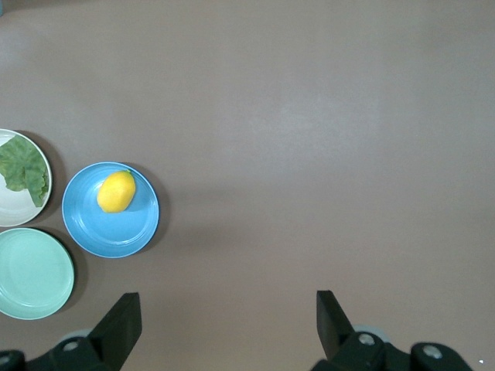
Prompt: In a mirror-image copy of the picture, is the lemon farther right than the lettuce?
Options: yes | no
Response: no

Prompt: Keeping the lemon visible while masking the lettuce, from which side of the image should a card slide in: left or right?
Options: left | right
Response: left

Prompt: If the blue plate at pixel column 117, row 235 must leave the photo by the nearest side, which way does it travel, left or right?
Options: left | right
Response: left

